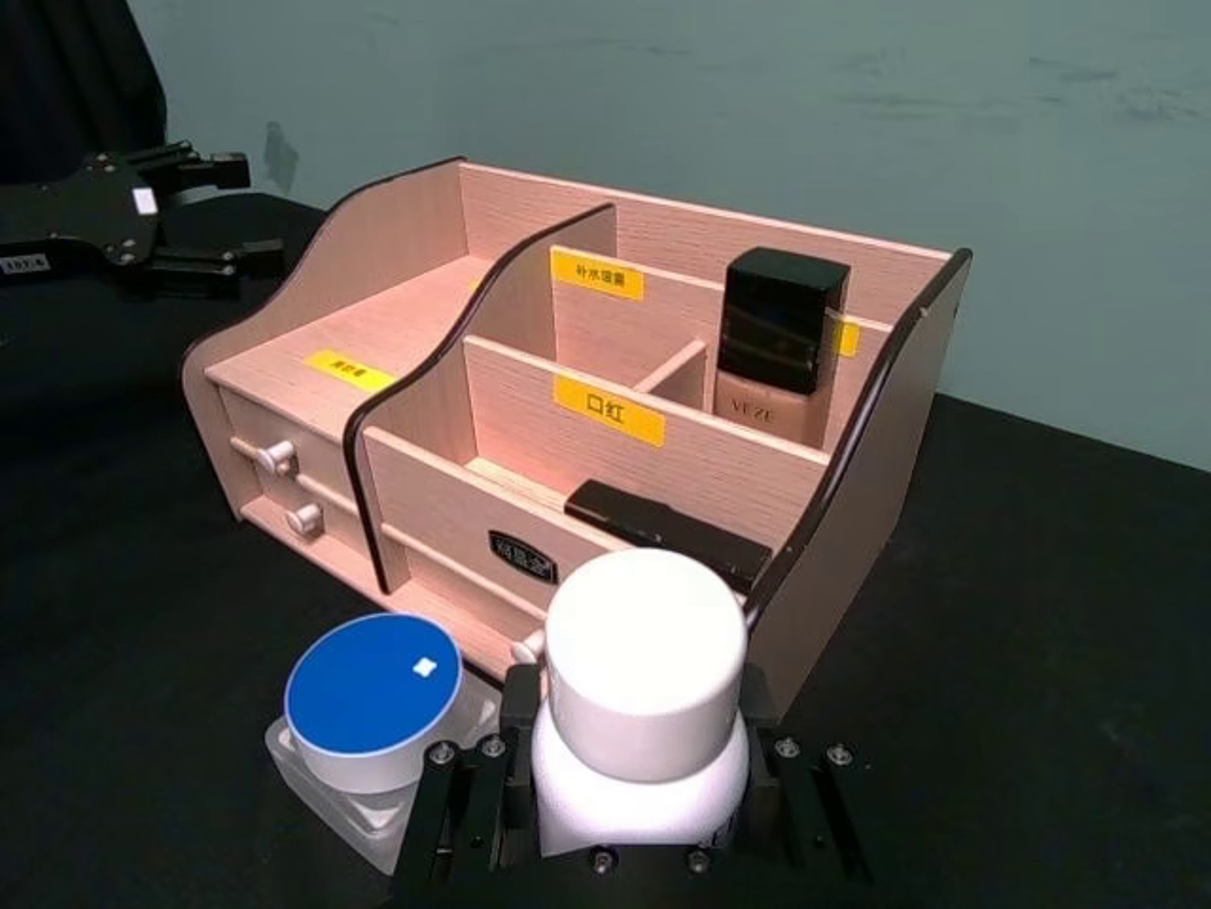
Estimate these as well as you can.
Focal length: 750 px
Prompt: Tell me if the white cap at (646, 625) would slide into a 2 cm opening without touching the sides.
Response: nope

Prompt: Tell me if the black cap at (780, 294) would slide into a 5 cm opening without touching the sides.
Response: yep

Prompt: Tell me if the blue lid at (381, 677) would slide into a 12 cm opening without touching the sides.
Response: yep

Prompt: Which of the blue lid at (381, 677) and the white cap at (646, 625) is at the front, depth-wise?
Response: The white cap is closest.

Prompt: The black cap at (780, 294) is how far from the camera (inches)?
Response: It's 9.7 in away.

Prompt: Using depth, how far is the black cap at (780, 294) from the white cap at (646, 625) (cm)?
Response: Close to 15.7 cm.

